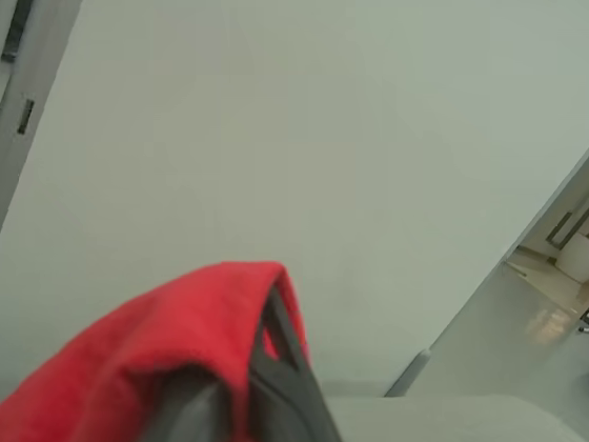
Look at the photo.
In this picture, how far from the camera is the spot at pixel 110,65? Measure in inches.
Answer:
The depth is 19.3 in.
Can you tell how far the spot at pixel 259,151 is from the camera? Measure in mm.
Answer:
643 mm, roughly.
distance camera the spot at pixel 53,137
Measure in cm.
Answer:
Roughly 49.5 cm.
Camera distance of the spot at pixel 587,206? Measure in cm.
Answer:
Looks like 420.4 cm.
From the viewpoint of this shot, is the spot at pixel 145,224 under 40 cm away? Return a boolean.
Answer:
False
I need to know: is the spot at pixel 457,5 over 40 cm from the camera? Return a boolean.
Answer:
True
